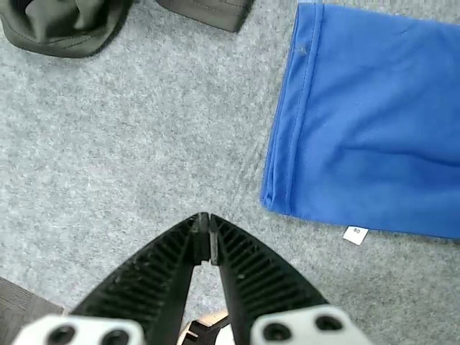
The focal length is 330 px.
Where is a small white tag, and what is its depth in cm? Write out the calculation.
Location: (354, 233)
Endpoints: (346, 229), (364, 237)
Apparent size = sqrt((364 - 346)**2 + (237 - 229)**2) = 20 px
Real size ~ 1.4 cm
Depth = focal length * real size / apparent size = 330 * 1.4 / 20 = 23.1 cm
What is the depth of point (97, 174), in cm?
27.7
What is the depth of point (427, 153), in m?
0.234
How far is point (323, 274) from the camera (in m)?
0.258
